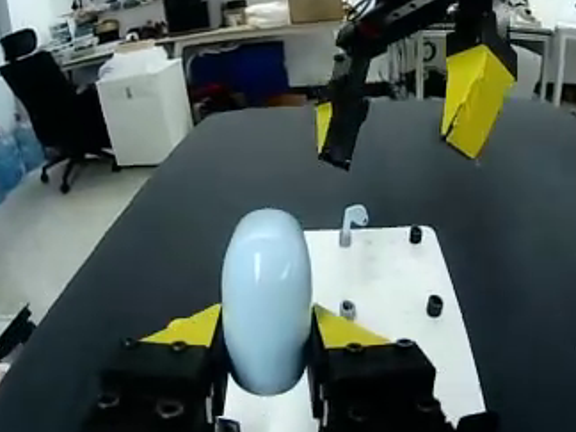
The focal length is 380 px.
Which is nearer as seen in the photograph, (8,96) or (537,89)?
(537,89)

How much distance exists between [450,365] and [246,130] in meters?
0.470

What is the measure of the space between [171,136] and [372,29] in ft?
7.011

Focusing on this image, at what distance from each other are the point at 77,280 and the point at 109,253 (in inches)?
1.78

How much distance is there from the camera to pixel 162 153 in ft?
7.370

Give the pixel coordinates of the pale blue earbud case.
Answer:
(265, 272)

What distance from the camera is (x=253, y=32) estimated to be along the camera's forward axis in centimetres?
222.5

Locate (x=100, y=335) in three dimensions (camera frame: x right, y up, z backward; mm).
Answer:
(-144, -97, -257)

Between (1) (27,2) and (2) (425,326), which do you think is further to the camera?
(1) (27,2)

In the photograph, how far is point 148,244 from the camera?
0.352 m

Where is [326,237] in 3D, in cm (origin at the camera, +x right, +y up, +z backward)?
(3.3, -1.9, -32.4)

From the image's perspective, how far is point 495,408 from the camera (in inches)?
7.02

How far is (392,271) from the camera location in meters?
0.279

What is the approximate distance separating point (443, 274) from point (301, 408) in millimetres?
145

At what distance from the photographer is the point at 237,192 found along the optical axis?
1.376 ft

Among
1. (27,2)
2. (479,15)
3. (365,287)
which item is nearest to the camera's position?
(479,15)

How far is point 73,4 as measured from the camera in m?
2.726

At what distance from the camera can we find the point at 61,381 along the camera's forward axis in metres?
0.218
